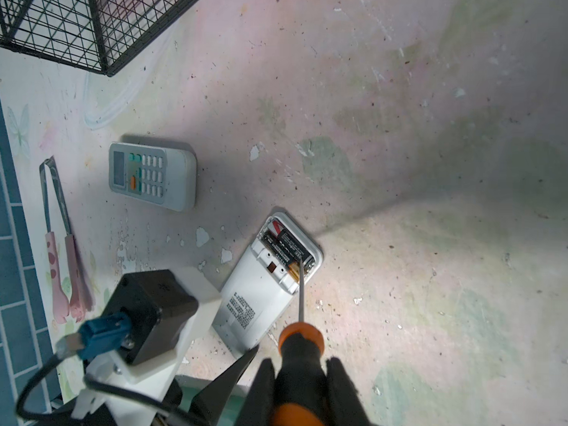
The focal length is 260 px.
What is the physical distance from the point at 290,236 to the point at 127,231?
0.800 ft

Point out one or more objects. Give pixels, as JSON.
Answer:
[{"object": "screwdriver", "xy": [300, 341]}]

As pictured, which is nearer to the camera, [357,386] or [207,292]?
[207,292]

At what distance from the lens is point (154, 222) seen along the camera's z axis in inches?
12.04

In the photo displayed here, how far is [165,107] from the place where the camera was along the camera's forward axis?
27.8 centimetres

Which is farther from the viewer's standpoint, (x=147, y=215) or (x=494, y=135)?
(x=147, y=215)

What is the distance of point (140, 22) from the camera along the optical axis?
11.27 inches

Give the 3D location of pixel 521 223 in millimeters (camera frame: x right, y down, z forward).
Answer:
(127, 5, 131)

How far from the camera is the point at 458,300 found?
149 mm

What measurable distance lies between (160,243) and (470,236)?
0.971ft

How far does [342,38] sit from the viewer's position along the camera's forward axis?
0.577ft

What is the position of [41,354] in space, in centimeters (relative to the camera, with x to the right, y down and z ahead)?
(-49.8, 27.4, 55.1)

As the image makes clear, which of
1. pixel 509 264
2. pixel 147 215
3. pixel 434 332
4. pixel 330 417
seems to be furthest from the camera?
pixel 147 215

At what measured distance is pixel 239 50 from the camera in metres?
0.222

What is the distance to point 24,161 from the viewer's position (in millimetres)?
499

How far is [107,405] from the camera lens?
5.33 inches

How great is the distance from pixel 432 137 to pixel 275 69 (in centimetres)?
12.5

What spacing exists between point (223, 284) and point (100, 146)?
25.4 cm
